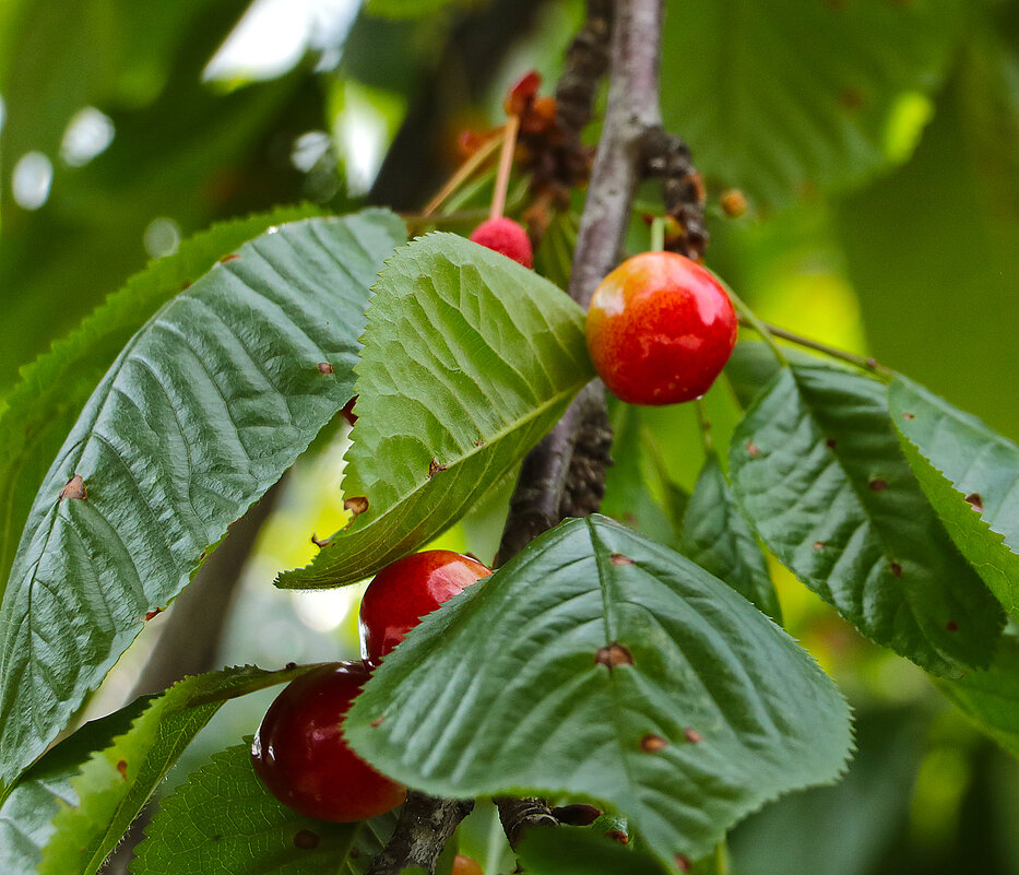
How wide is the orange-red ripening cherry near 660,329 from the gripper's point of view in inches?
0.8
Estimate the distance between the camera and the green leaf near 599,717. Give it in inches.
6.8
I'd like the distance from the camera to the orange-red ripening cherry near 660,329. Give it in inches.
8.5
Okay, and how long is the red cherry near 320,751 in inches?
0.8
